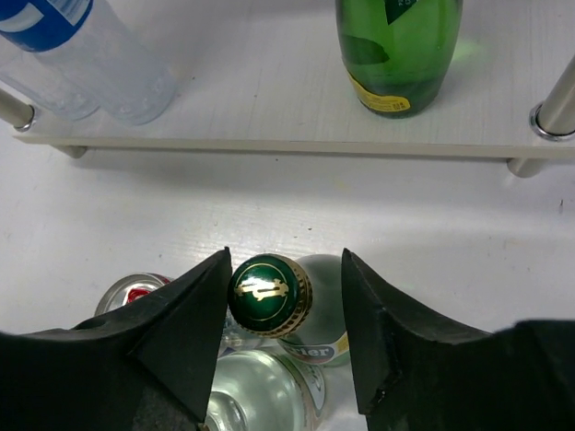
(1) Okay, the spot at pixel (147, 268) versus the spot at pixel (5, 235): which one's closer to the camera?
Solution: The spot at pixel (147, 268).
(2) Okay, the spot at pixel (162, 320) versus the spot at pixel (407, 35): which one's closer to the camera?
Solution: The spot at pixel (162, 320).
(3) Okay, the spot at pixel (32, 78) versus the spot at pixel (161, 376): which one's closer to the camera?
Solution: The spot at pixel (161, 376).
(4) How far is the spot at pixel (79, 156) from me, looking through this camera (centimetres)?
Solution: 42.3 cm.
